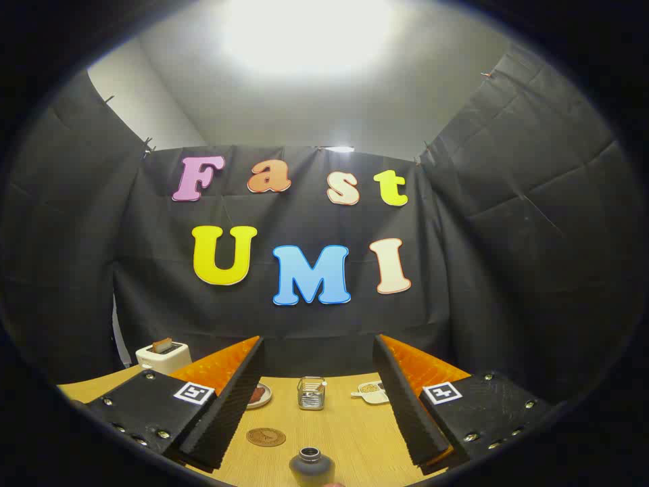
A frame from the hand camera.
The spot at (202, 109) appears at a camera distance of 2.00 m.
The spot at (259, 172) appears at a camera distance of 1.10 m.
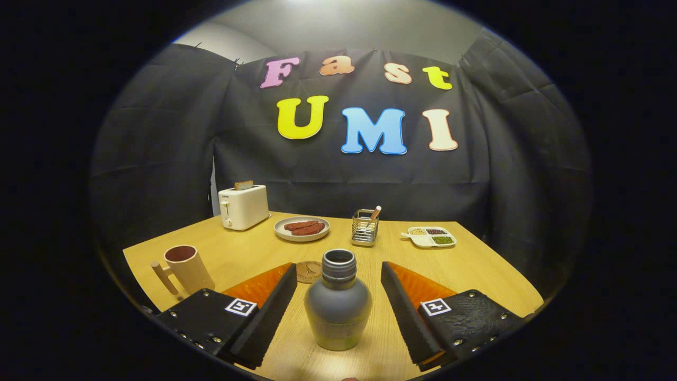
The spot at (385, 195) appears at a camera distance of 0.80 m.
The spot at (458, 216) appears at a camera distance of 0.69 m.
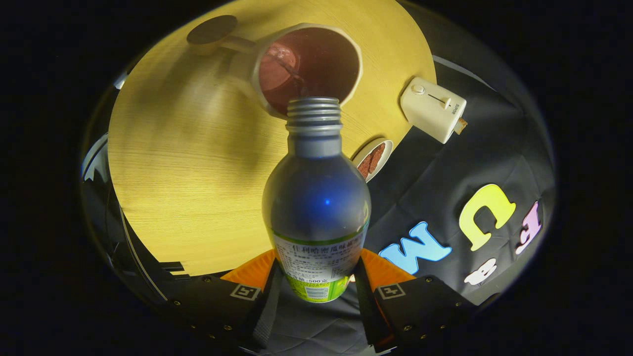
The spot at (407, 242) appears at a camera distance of 0.67 m.
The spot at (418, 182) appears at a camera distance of 0.64 m.
